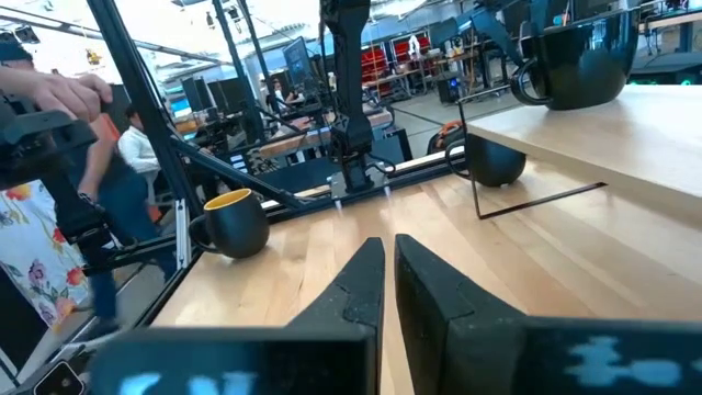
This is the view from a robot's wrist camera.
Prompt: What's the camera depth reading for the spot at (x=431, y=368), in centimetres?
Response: 7.2cm

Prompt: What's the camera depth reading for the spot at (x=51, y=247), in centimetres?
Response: 264.2cm

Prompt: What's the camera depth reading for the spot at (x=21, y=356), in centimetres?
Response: 214.1cm

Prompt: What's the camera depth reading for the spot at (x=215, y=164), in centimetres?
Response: 75.2cm

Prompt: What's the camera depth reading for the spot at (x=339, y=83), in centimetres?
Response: 67.3cm

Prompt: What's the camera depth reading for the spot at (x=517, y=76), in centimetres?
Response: 43.5cm

